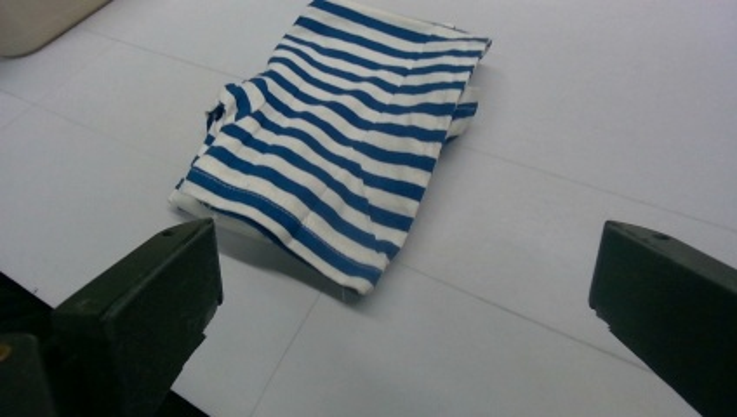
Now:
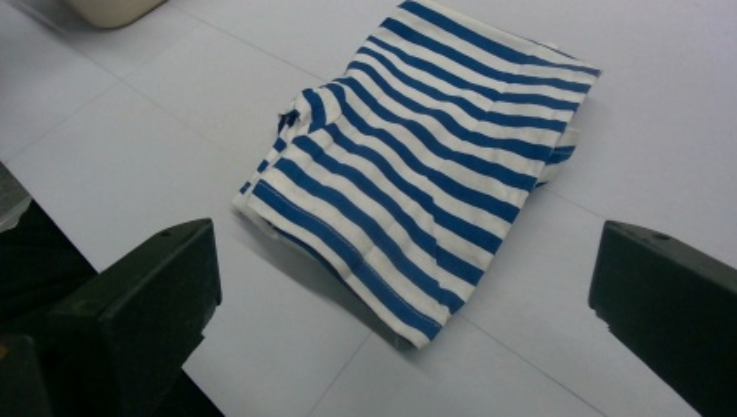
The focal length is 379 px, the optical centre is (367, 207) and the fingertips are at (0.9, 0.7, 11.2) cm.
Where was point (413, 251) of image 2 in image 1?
[347, 212]
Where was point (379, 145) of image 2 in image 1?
[305, 125]
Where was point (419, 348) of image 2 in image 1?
[364, 294]
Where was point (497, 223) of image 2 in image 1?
[419, 174]
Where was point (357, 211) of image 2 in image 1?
[290, 182]
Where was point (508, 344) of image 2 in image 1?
[444, 280]
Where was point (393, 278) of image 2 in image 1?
[332, 238]
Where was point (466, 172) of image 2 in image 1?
[387, 138]
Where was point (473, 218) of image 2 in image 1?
[398, 174]
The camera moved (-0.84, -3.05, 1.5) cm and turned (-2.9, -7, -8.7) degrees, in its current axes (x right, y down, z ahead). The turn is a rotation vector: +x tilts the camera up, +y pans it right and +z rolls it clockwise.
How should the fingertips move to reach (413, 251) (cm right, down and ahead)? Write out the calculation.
Same point in image 1: (347, 212)
Lens distortion: small
With the camera's turn undone = (347, 212) rotated by (2.9, 7, 8.7) degrees = (394, 193)
Shift in y = 193 - 251 = -58 px
Pixels from centre = 193 - 207 = -14 px
Depth = (focal length * move down - pixels from centre * move ahead) / shift = (379 * (-3.05) - (-14) * 1.5) / (-58) = (-1155.95 - (-21)) / (-58) = -1134.95 / (-58) = 19.6 cm
Right of the camera = (x - centre x) * depth / focal length = (413 - 367) * 19.6 / 379 = 2.4 cm
Down from the camera = (y - centre y) * depth / focal length = (251 - 207) * 19.6 / 379 = 2.3 cm
Offset = (right, down, depth) - fingertips = (2.4, 2.3, 19.6) - (0.9, 0.7, 11.2) = (1.5, 1.6, 8.4) cm
Between the fingers? no
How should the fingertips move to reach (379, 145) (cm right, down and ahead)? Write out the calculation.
Same point in image 1: (305, 125)
Lens distortion: small
With the camera's turn undone = (305, 125) rotated by (2.9, 7, 8.7) degrees = (366, 101)
Shift in y = 101 - 145 = -44 px
Pixels from centre = 101 - 207 = -106 px
Depth = (focal length * move down - pixels from centre * move ahead) / shift = (379 * (-3.05) - (-106) * 1.5) / (-44) = (-1155.95 - (-159)) / (-44) = -996.95 / (-44) = 22.7 cm
Right of the camera = (x - centre x) * depth / focal length = (379 - 367) * 22.7 / 379 = 0.7 cm
Down from the camera = (y - centre y) * depth / focal length = (145 - 207) * 22.7 / 379 = -3.7 cm
Offset = (right, down, depth) - fingertips = (0.7, -3.7, 22.7) - (0.9, 0.7, 11.2) = (-0.2, -4.4, 11.5) cm
Between the fingers? no
